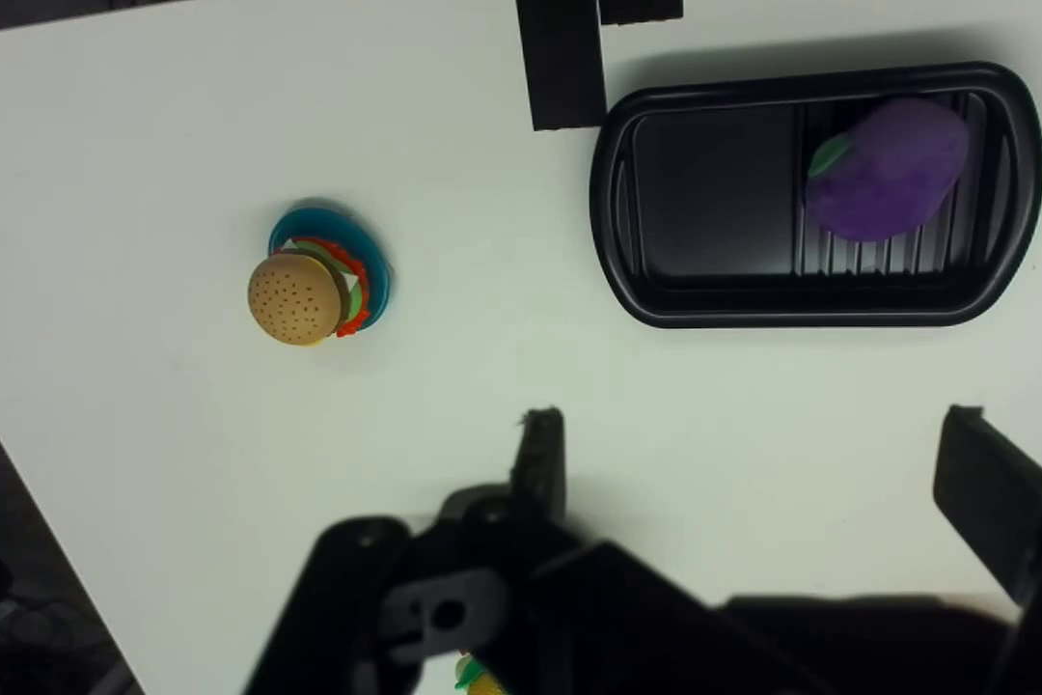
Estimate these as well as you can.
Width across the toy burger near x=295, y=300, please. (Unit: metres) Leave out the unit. 0.087
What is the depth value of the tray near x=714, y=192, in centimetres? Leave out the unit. 46.3
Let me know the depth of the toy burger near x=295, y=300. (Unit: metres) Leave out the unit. 0.494
